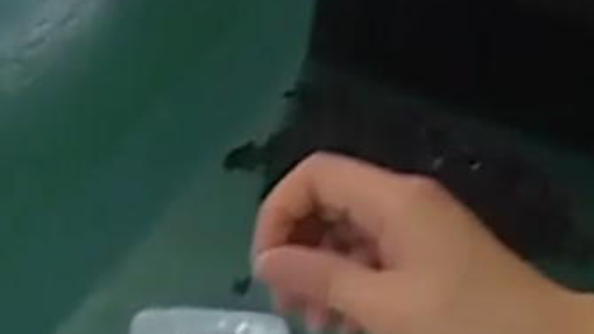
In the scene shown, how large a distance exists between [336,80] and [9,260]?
0.690 ft

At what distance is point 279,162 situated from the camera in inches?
22.88

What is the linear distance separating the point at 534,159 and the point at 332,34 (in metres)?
0.128

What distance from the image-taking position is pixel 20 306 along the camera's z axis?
0.568 m

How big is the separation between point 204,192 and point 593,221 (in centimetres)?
20.3

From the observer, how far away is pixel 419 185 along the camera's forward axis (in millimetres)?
395

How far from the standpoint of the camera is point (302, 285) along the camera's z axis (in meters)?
0.405

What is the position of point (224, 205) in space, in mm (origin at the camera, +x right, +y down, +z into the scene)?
(-39, 20, 573)

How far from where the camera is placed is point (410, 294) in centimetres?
38.5

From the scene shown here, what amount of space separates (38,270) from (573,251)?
0.279 m

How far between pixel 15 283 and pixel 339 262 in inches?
9.15

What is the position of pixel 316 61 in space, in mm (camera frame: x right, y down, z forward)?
(11, -61, 624)

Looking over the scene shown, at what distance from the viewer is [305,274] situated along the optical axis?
0.403 metres

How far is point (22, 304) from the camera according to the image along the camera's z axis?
0.567 meters

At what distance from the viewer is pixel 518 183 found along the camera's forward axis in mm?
581

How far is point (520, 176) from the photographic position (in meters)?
0.584

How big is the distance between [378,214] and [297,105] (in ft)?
0.690

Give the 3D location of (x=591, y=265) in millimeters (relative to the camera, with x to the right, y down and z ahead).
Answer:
(150, 50, 570)
